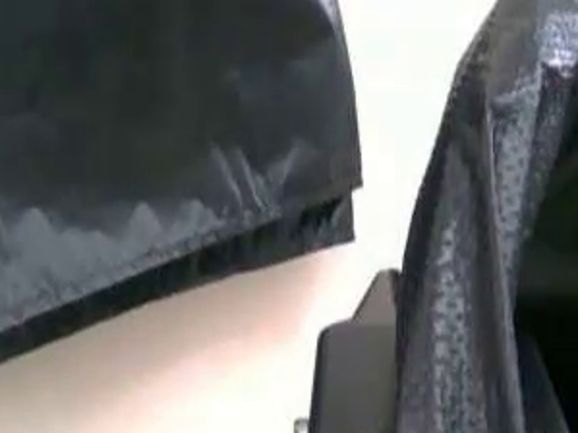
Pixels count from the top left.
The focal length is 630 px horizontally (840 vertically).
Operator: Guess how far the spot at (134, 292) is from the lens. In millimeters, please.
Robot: 342 mm
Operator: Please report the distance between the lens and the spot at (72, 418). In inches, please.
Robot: 14.2 in
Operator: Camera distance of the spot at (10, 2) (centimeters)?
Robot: 31.4 cm
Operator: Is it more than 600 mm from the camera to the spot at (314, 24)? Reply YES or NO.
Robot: NO
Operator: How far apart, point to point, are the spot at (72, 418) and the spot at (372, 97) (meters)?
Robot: 0.253 m
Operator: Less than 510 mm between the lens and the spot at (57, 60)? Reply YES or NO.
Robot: YES
